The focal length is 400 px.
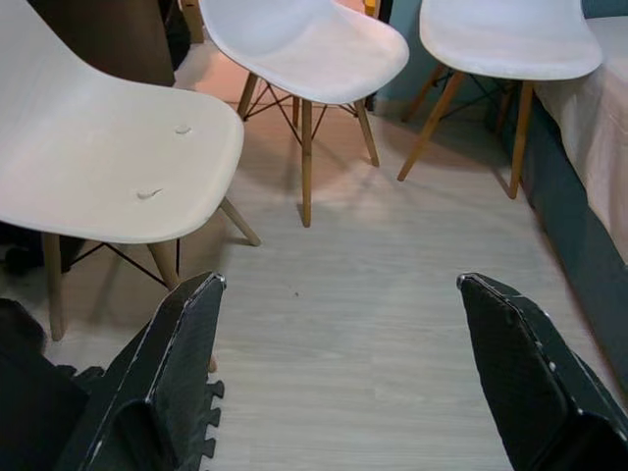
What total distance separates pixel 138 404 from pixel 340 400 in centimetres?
82.6

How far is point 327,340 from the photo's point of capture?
897 mm

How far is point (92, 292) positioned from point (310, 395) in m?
0.563

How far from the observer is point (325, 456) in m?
0.765

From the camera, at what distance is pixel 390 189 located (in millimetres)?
1222

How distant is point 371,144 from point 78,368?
0.953 m

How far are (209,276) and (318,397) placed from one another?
2.584ft

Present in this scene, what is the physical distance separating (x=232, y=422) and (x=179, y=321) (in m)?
0.810

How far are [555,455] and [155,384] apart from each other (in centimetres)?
7.0

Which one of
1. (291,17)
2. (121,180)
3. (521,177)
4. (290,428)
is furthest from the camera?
(521,177)

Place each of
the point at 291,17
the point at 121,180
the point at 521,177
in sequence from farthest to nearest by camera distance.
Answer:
the point at 521,177, the point at 291,17, the point at 121,180

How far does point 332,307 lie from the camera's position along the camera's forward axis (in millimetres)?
945

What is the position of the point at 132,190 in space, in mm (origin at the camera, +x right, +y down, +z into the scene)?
(-296, -65, 634)

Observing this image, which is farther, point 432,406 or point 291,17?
point 291,17

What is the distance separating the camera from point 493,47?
951 millimetres

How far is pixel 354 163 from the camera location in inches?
50.99

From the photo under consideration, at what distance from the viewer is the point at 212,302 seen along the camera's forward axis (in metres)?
0.103

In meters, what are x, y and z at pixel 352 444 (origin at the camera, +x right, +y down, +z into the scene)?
(0.064, 0.416, 0.777)

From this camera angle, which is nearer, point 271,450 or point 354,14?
point 271,450

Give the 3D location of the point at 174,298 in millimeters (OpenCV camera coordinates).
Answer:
(-33, 15, 91)

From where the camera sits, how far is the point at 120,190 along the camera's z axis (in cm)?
63.1

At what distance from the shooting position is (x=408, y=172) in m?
1.233
